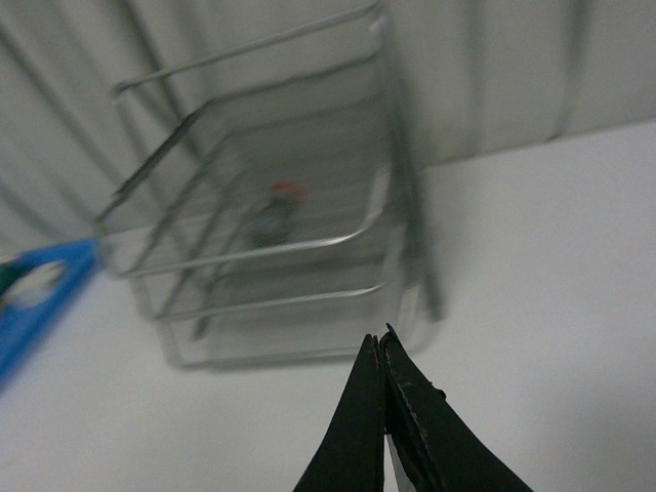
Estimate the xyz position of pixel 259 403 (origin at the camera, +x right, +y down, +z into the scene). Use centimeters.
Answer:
(-6.6, 14.7, 39.3)

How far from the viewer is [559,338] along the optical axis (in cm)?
34.1

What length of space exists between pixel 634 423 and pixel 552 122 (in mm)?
395

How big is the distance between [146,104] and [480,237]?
0.464 m

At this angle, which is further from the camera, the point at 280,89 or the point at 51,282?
the point at 51,282

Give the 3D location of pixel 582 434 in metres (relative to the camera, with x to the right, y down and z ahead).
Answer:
(0.180, 0.130, 0.286)

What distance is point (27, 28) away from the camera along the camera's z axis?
49.8 cm

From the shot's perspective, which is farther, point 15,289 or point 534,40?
point 15,289

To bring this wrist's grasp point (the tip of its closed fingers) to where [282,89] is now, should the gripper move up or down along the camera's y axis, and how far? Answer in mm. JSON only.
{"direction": "up", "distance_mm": 231}

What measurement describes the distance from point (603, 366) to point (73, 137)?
711 mm

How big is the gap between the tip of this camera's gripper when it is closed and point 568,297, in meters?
0.337

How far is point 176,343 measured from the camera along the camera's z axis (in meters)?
0.487

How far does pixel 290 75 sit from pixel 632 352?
1.499 feet

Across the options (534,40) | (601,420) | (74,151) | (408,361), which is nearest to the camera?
(408,361)

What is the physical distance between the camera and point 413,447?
0.069 metres

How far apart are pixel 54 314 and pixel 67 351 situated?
0.311 ft

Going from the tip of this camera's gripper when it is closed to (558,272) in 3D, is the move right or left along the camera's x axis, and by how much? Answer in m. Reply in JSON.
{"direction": "right", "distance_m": 0.211}

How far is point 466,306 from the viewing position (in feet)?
1.278

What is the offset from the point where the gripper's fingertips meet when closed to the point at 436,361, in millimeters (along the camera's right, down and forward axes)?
(88, 75, 261)

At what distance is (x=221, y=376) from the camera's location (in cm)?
43.2

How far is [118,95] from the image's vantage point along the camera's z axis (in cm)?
48.5

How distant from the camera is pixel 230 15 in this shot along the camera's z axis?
47.2 centimetres

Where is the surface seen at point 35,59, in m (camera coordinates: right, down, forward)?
(-0.381, -0.249, 0.526)

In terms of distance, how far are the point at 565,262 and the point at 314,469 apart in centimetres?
40.3

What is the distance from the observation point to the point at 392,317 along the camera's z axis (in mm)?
406

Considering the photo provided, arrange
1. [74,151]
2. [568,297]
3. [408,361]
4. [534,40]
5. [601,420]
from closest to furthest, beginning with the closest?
[408,361], [601,420], [568,297], [534,40], [74,151]

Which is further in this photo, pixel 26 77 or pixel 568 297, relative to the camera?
pixel 26 77
